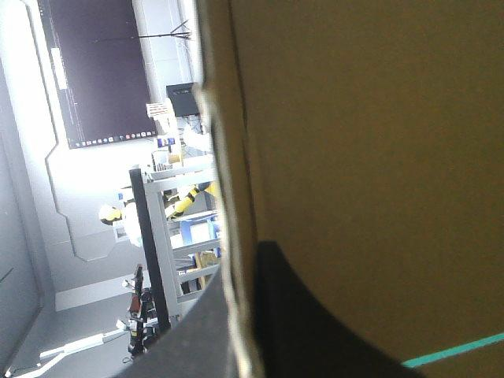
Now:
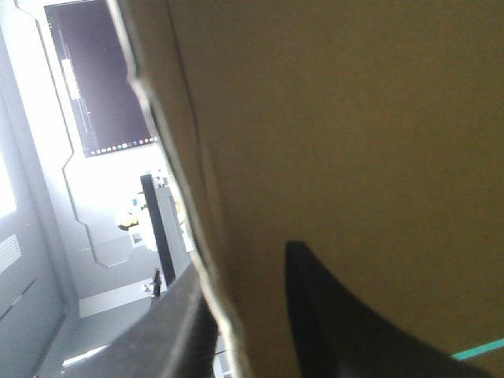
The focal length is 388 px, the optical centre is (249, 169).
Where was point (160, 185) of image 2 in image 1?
[148, 180]
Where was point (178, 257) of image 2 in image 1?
[163, 254]
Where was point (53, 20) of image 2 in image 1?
[44, 7]
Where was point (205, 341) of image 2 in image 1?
on the gripper
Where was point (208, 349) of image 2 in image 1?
on the gripper
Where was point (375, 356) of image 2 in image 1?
on the gripper
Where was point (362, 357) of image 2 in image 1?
on the gripper
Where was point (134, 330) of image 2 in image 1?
on the gripper
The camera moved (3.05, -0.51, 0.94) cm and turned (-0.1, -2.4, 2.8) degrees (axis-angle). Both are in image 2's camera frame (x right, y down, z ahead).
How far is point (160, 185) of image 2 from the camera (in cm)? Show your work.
Same point in image 1: (148, 180)
Lens distortion: small
Without the rotation = (148, 180) rotated by (0.1, 2.4, -2.8) degrees = (166, 184)
Parallax in x = 166 - 160 = 6 px, too small to triangulate
Estimated depth ≈ 221.7 cm
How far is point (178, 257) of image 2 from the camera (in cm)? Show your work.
Same point in image 1: (163, 254)
Lens distortion: small
Without the rotation = (163, 254) rotated by (0.1, 2.4, -2.8) degrees = (184, 256)
Parallax in x = 184 - 178 = 6 px, too small to triangulate
Estimated depth ≈ 218.8 cm
